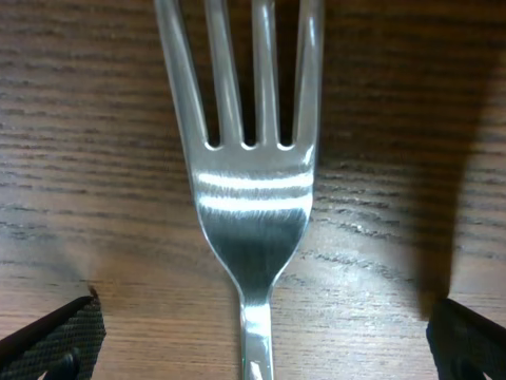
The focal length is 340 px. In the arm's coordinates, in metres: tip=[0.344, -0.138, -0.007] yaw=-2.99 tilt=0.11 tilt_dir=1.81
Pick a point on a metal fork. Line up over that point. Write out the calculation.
Metal fork: at (251, 181)
Where the gripper would land: (260, 314)
Gap right in the picture ≈ -0.002 m
Gap up in the picture ≈ 0.044 m
Picture right, in the arm's axes = (cos(yaw), sin(yaw)) = (cos(-2.99), sin(-2.99)) = (-0.989, -0.151)
Picture up, in the arm's axes = (-sin(yaw), cos(yaw)) = (0.151, -0.989)
Move = gap right × picture right + gap up × picture up = -0.002 × (-0.989, -0.151) + 0.044 × (0.151, -0.989) = (0.009, -0.043) m
Target = tip + move = (0.344, -0.138) + (0.009, -0.043) = (0.353, -0.181) m
Distance to move = √(0.009² + (-0.043)²) = 0.044 m
Lined up to begin with (within 0.02 m)? 0.044 ≥ 0.02, so no
